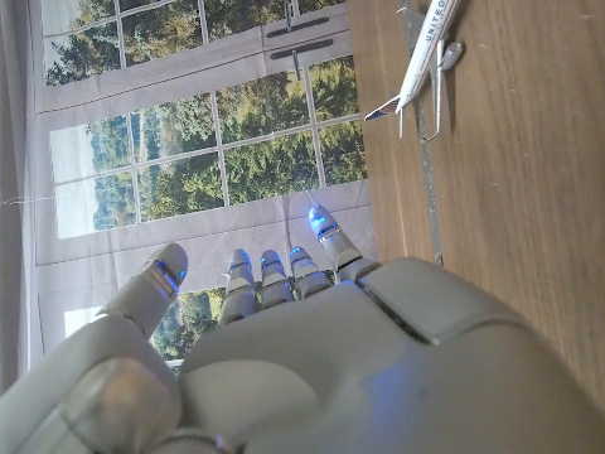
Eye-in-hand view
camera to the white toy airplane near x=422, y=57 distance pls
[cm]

I'd estimate 23.7 centimetres.

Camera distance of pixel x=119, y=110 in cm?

Somewhere near 57.4 centimetres.

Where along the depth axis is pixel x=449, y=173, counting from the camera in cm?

Its depth is about 25.7 centimetres.

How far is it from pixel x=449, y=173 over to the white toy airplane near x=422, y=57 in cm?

My estimate is 8.8 centimetres.

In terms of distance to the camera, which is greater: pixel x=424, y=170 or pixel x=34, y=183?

It's pixel x=34, y=183.

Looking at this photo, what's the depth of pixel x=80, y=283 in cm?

I'd estimate 53.9 centimetres.

